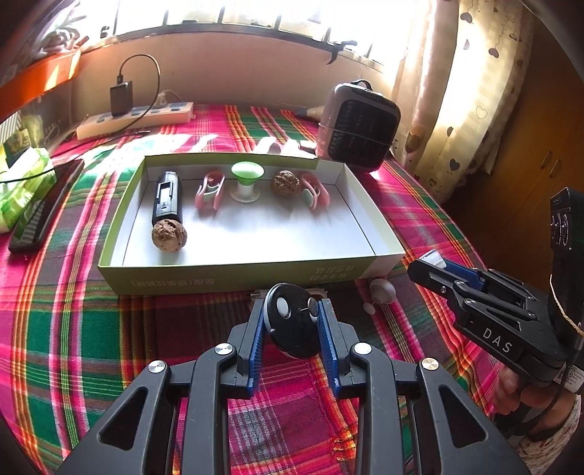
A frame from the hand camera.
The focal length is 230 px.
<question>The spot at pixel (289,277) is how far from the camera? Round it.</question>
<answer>About 16 centimeters.</answer>
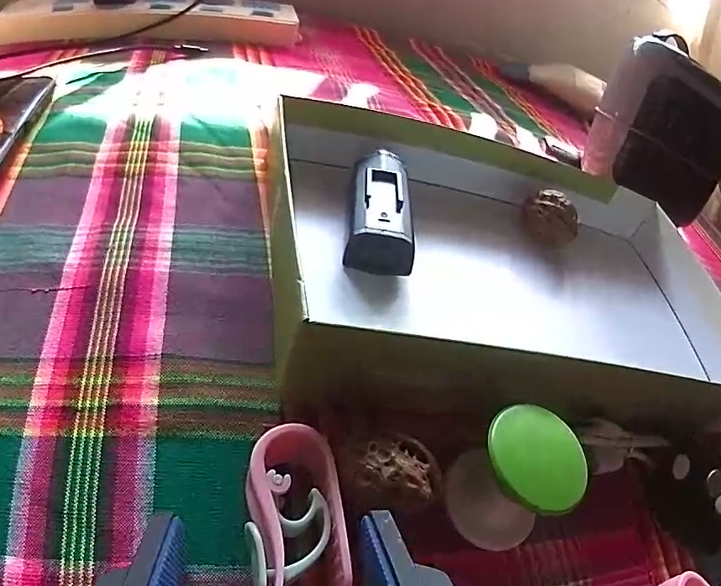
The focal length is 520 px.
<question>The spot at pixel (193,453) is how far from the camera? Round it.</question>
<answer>About 13 centimeters.</answer>
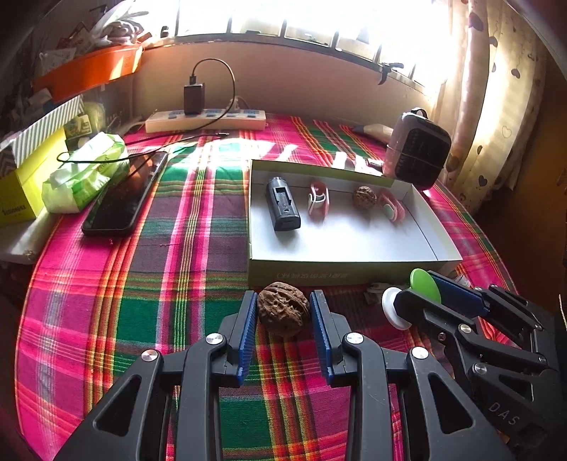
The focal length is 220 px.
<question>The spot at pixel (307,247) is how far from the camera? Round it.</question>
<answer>About 21 centimeters.</answer>
